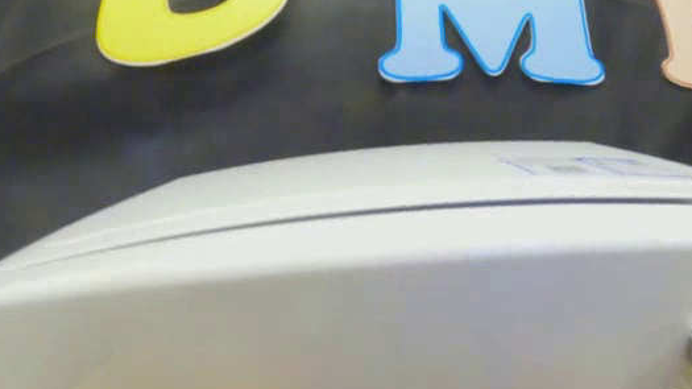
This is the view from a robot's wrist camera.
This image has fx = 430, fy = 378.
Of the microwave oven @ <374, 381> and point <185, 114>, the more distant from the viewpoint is point <185, 114>.
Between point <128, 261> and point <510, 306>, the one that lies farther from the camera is point <128, 261>.
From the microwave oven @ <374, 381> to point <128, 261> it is 9.0 centimetres.
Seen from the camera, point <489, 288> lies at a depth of 10.2 centimetres.
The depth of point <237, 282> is 11.0 centimetres.
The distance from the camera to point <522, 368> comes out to 10.5 centimetres.
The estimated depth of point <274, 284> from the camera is 10.9 centimetres.
